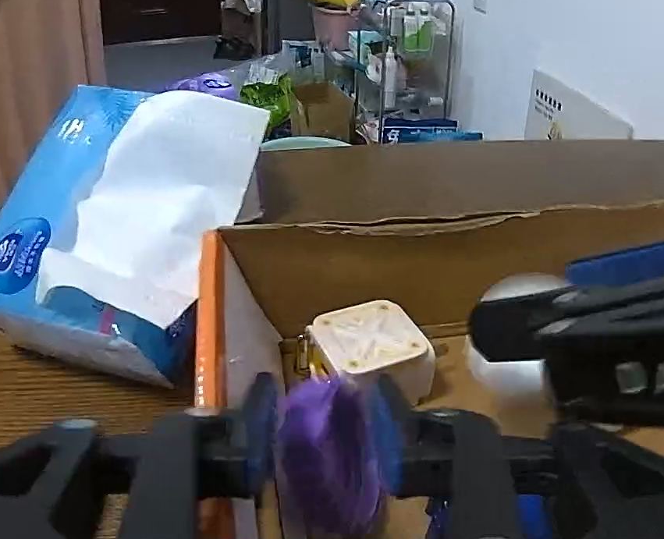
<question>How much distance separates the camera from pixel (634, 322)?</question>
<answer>Somewhere near 3.7 inches.</answer>
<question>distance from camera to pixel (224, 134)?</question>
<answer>10.0 inches or so.</answer>
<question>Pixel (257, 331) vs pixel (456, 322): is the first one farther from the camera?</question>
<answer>nope</answer>
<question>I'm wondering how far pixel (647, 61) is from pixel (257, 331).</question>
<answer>About 43.5 inches, straight-line.</answer>
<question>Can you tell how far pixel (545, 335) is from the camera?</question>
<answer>I'd estimate 4.3 inches.</answer>
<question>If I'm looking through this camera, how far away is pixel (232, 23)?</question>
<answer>It's about 151.6 inches away.</answer>
